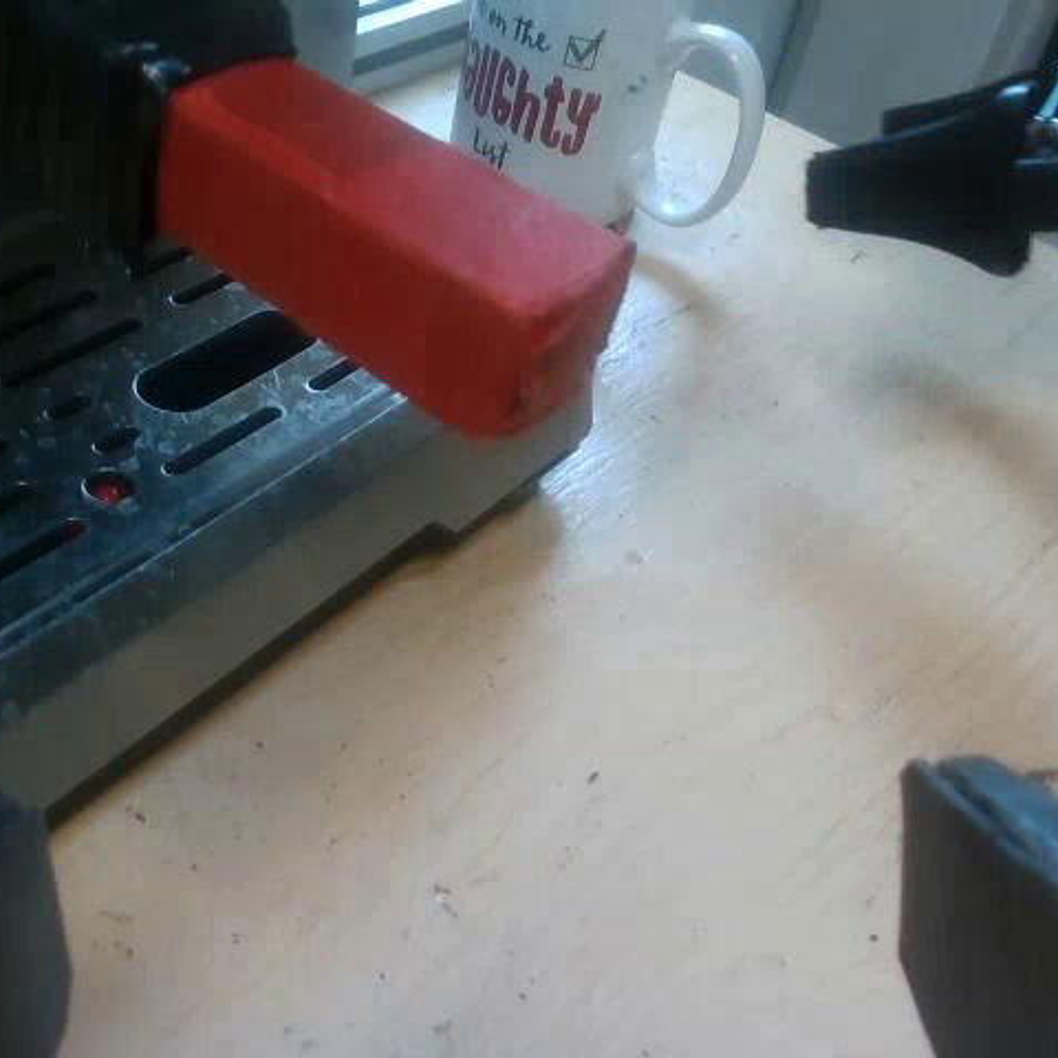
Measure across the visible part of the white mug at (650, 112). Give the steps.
Actual size ≈ 11.5 cm
Endpoints: (457, 112), (763, 112)
Size in pixels = 763 - 457 = 306 px
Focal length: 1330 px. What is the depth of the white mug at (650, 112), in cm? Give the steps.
Distance from the camera = focal length * actual size / size in pixels = 1330 * 11.5 / 306 = 50.0 cm
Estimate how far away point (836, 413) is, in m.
0.467
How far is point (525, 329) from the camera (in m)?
0.118
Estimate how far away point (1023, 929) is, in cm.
9.8
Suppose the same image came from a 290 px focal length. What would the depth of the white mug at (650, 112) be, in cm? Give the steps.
Distance from the camera = focal length * actual size / size in pixels = 290 * 11.5 / 306 = 10.9 cm
